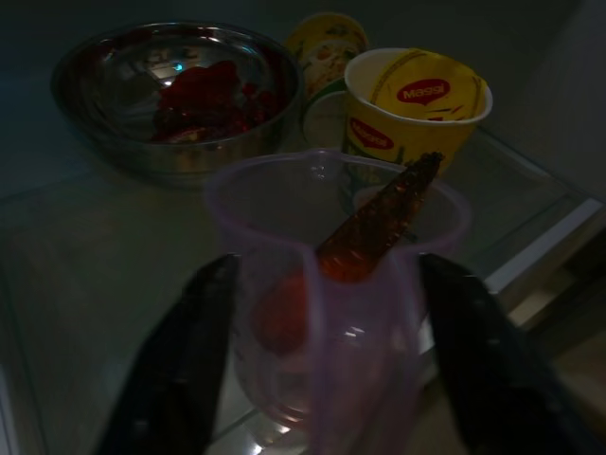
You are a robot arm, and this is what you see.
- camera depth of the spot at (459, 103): 25.7 centimetres.
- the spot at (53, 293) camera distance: 26.4 centimetres.
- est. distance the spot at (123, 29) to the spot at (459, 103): 26.4 centimetres.
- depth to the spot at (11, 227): 28.4 centimetres.
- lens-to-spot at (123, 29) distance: 30.5 centimetres.
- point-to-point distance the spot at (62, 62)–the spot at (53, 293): 16.0 centimetres.
